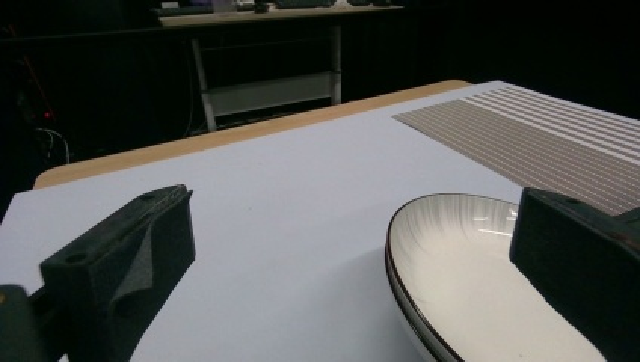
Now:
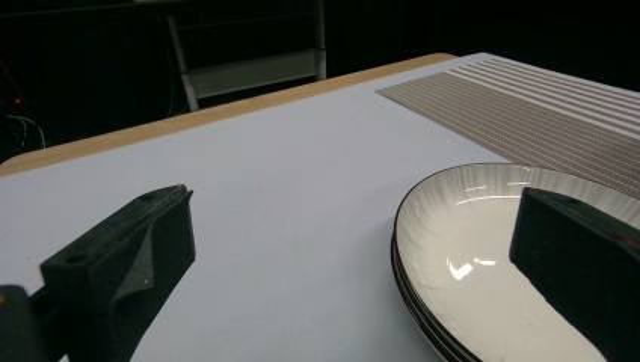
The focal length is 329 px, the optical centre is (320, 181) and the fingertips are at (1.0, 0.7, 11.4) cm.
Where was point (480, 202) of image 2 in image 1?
[476, 233]
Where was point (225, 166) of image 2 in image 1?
[246, 185]
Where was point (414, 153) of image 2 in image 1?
[427, 177]
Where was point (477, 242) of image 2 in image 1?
[471, 268]
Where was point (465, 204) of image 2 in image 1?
[460, 232]
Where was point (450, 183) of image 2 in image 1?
[448, 208]
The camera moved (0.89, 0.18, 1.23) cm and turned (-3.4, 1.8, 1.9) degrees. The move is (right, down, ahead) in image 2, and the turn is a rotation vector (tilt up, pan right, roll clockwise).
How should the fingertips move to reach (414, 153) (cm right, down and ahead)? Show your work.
Match in image 1: (427, 177)
Lens distortion: small
Without the rotation = (427, 177) rotated by (3.4, -1.8, -1.9) degrees = (415, 154)
Disparity in x = 415 - 414 = 1 px, too small to triangulate
Depth by eye ≈ 36.0 cm
Right of the camera = (x - centre x) * depth / focal length = (414 - 320) * 36.0 / 329 = 10.3 cm
Down from the camera = (y - centre y) * depth / focal length = (153 - 181) * 36.0 / 329 = -3.1 cm
From the fingertips = (right, down, depth) - fingertips = (10.3, -3.1, 36.0) - (1.0, 0.7, 11.4) = (9.3, -3.8, 24.6) cm
Between the fingers? no
